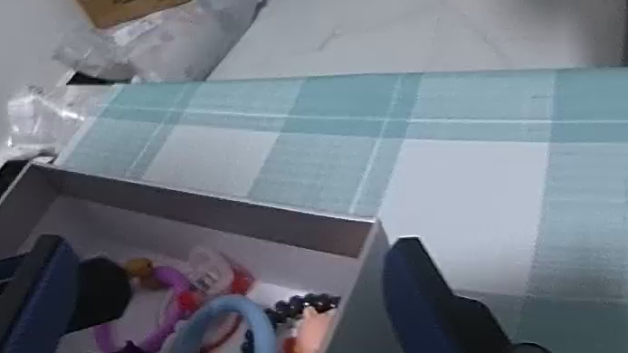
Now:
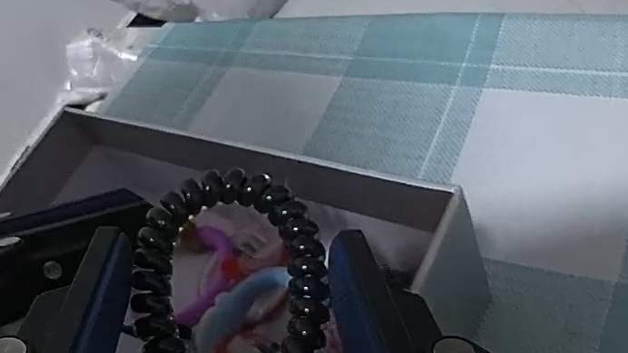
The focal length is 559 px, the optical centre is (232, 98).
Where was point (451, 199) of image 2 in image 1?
[371, 230]
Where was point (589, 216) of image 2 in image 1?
[499, 243]
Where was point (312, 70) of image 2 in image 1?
[252, 127]
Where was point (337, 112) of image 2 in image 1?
[274, 164]
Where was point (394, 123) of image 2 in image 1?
[325, 172]
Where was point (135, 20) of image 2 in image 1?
[74, 78]
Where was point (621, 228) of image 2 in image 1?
[526, 252]
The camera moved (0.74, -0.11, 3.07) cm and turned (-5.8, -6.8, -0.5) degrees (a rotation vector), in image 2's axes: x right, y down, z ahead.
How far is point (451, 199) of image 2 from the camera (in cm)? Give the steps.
Match in image 1: (371, 230)
Lens distortion: too large to triangulate
Depth: about 12.1 cm
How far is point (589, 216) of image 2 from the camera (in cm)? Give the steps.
Match in image 1: (499, 243)
Lens distortion: too large to triangulate
Depth: about 15.4 cm
